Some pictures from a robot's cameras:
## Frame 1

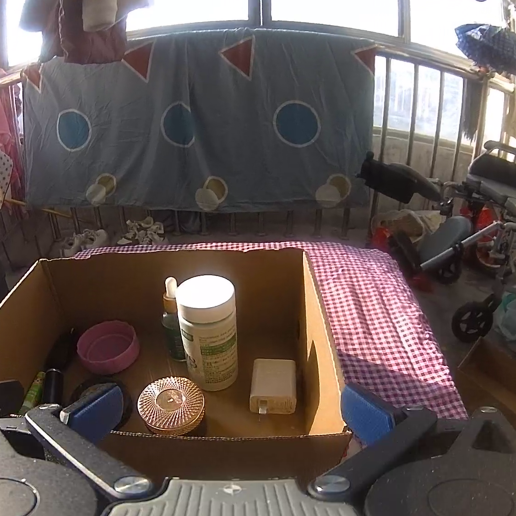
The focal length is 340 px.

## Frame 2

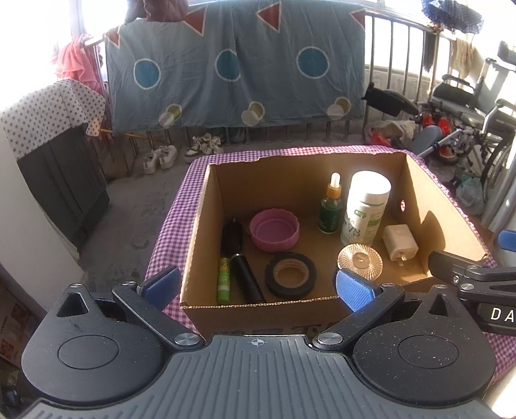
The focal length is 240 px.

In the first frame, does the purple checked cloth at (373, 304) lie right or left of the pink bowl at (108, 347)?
Right
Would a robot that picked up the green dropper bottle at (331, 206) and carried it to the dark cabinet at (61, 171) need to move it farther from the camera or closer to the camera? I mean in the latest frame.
Farther
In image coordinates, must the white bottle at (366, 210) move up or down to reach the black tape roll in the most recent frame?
Down
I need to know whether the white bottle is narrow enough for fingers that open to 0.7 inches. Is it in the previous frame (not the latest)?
No
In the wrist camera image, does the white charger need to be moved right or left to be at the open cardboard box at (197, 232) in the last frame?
Left
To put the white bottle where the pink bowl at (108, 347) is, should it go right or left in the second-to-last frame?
Left
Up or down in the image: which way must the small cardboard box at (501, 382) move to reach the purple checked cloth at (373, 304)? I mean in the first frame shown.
Up
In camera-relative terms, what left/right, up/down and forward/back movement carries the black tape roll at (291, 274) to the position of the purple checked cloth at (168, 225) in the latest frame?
7.4 inches left / 2.1 inches up / 3.4 inches forward
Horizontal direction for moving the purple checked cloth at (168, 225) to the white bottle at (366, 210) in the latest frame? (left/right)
Right
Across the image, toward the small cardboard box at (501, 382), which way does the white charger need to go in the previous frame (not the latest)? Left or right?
Right
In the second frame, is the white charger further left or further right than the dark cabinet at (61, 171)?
Right
